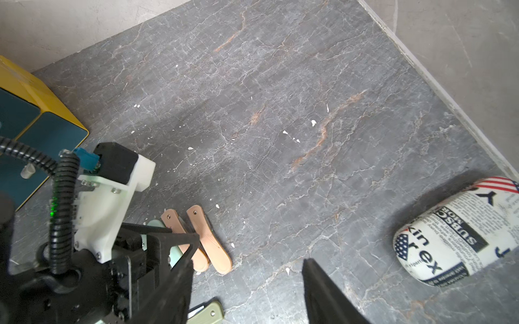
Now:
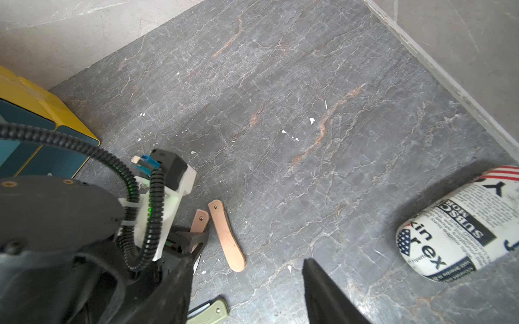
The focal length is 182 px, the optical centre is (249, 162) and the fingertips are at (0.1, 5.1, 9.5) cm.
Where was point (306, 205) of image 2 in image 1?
[306, 207]
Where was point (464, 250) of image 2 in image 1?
[459, 256]
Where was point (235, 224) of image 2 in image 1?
[233, 224]
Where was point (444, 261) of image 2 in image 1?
[440, 266]
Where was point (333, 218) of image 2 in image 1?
[333, 220]
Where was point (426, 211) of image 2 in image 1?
[422, 217]
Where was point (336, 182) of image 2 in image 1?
[336, 185]
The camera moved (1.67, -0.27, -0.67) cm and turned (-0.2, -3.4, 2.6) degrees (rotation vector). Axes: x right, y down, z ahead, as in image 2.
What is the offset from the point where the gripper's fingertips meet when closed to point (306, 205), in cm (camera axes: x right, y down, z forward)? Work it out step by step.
Match in image 1: (306, 207)
Lens distortion: small
Without the rotation = (306, 207) rotated by (0.2, 3.4, -2.6) degrees = (320, 204)
Disparity in x = 320 - 306 = 14 px
Pixels from centre = 320 - 249 = 71 px
Depth = (focal length × move right - pixels from centre × move ahead) / disparity = (182 × 1.67 - 71 × (-0.67)) / 14 = (303.94 - (-47.57)) / 14 = 351.51 / 14 = 25.1 cm
Right of the camera ≈ 7.9 cm
Down from the camera ≈ 5.5 cm
Offset = (right, down, depth) - fingertips = (7.9, 5.5, 25.1) - (0.1, 5.1, 9.5) = (7.8, 0.4, 15.6) cm
Would the fingertips close on that exact spot? no
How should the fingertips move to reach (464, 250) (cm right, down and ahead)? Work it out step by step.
Match in image 1: (459, 256)
Lens distortion: small
Without the rotation = (459, 256) rotated by (0.2, 3.4, -2.6) degrees = (490, 252)
Disparity in x = 490 - 464 = 26 px
Pixels from centre = 490 - 249 = 241 px
Depth = (focal length × move right - pixels from centre × move ahead) / disparity = (182 × 1.67 - 241 × (-0.67)) / 26 = (303.94 - (-161.47)) / 26 = 465.41 / 26 = 17.9 cm
Right of the camera ≈ 21.2 cm
Down from the camera ≈ 8.1 cm
Offset = (right, down, depth) - fingertips = (21.2, 8.1, 17.9) - (0.1, 5.1, 9.5) = (21.1, 3.0, 8.4) cm
Would the fingertips close on that exact spot? no
